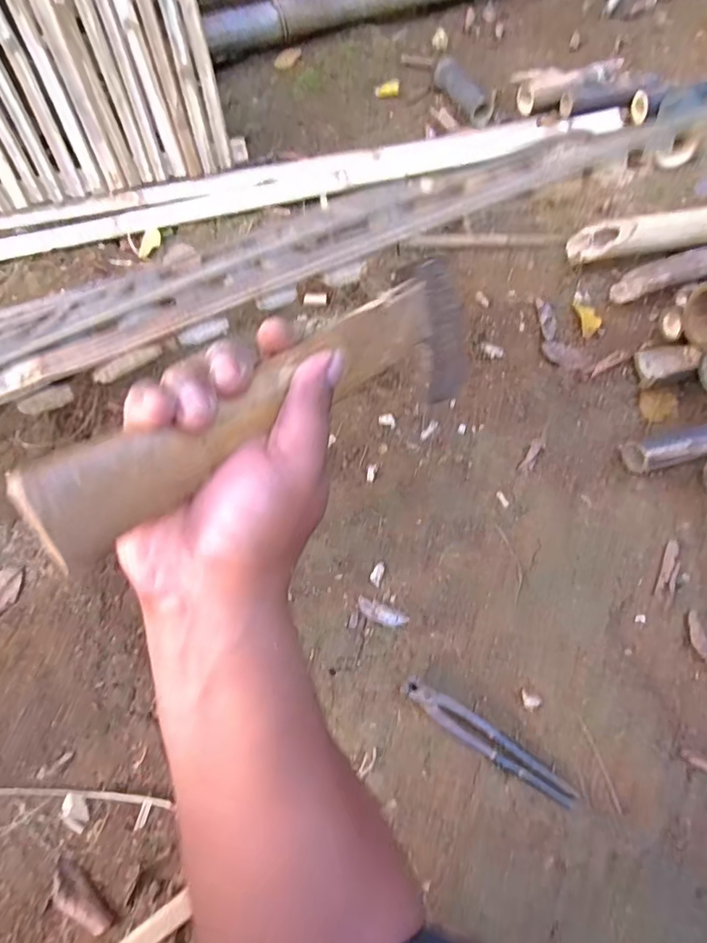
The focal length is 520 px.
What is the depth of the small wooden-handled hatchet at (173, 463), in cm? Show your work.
Edges: (34, 533), (460, 316)
Real size ≈ 23.8 cm
Size in pixels = √((460 - 34)² + (533 - 316)²) = 478 px
Depth = focal length · real size / size in pixels = 520 · 23.8 / 478 = 25.9 cm
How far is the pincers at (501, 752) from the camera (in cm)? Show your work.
Edges: (405, 684), (576, 802)
Real size ≈ 23.8 cm
Size in pixels = √((576 - 405)² + (802 - 684)²) = 208 px
Depth = focal length · real size / size in pixels = 520 · 23.8 / 208 = 59.5 cm
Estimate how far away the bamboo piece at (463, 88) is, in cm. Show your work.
Edges: (435, 64), (490, 119)
Real size ≈ 19.5 cm
Size in pixels = √((490 - 435)² + (119 - 64)²) = 78 px
Depth = focal length · real size / size in pixels = 520 · 19.5 / 78 = 130.0 cm
